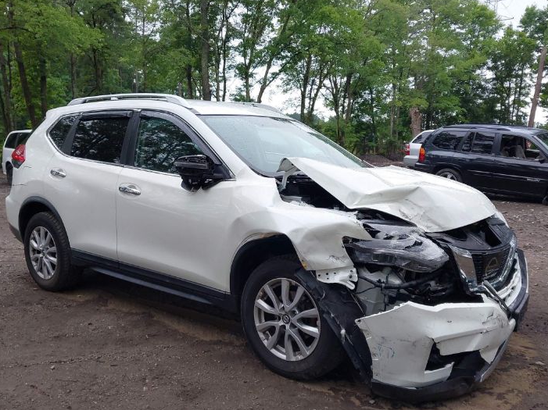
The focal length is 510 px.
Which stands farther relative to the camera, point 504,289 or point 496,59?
point 496,59

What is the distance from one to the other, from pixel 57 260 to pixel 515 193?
33.5 feet

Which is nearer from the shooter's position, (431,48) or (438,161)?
(438,161)

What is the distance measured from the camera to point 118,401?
3129 mm

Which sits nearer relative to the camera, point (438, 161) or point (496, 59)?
point (438, 161)

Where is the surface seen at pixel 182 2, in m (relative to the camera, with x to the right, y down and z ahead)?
(-4.40, -9.73, 24.93)

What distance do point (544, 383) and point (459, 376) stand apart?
3.12 feet

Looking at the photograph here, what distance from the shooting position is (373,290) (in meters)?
2.94

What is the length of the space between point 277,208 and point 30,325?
2537 millimetres

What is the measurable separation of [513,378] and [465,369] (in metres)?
0.83

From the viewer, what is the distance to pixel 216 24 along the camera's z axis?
85.2 feet

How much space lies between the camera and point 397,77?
33.1 m

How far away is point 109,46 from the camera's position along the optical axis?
29.0 m

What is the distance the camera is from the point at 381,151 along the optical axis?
39054mm

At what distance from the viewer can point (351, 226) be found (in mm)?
2966

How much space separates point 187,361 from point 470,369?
1930mm

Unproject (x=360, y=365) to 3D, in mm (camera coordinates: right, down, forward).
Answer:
(495, 914, 2901)

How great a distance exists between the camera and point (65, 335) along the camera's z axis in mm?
4144

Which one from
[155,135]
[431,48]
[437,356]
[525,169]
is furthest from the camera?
[431,48]

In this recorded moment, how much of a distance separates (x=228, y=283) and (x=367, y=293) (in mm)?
1073

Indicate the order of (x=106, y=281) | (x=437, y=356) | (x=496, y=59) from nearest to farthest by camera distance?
(x=437, y=356), (x=106, y=281), (x=496, y=59)

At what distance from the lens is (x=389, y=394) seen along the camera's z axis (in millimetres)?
2882

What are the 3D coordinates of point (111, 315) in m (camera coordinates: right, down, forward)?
(-1.46, 1.00, 4.59)
